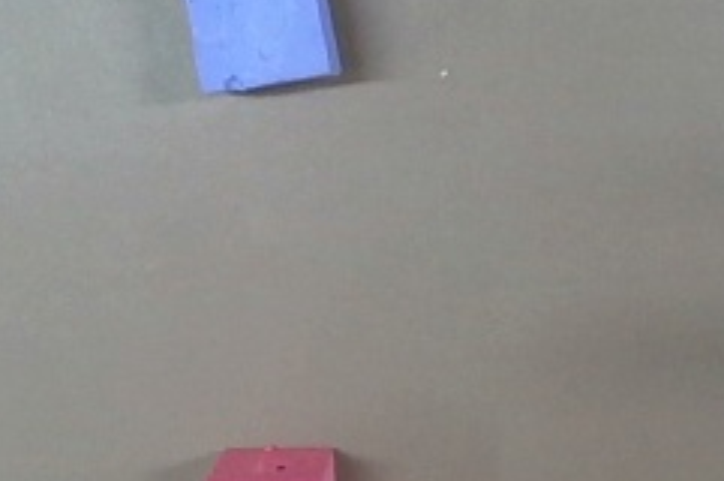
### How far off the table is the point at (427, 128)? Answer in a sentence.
Relative to the table, the height of the point at (427, 128) is 0 mm.

